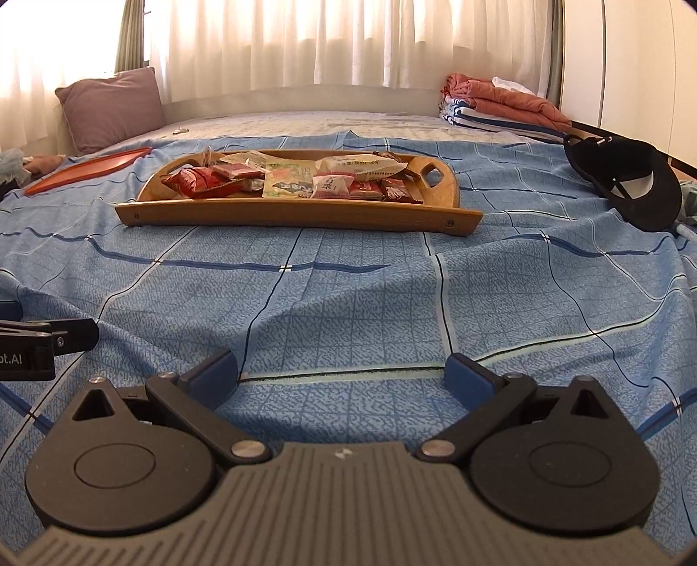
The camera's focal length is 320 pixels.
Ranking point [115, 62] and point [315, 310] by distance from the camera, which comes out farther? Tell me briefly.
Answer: Point [115, 62], I'd say.
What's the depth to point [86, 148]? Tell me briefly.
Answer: Somewhere near 101.3 centimetres.
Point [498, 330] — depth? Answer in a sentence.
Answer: That's 17.6 centimetres.
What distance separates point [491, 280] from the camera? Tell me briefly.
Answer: Estimated at 21.0 centimetres.
